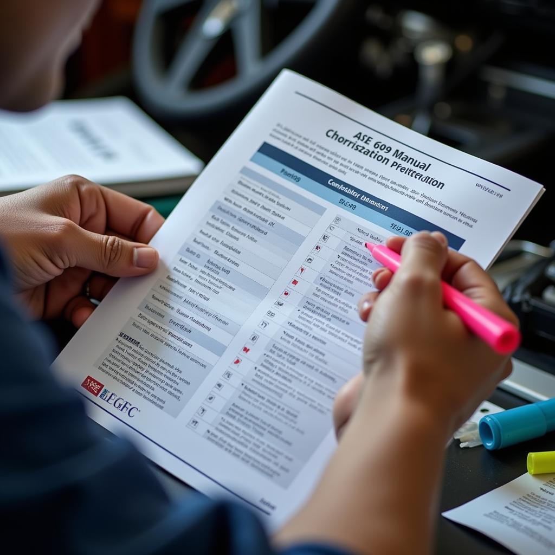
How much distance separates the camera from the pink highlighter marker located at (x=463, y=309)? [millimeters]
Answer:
The depth is 614 millimeters.
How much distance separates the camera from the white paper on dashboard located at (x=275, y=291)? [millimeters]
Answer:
The depth is 724 millimeters.
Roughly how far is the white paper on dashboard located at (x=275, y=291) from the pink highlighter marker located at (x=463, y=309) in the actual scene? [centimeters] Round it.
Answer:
Straight line: 15 centimeters.
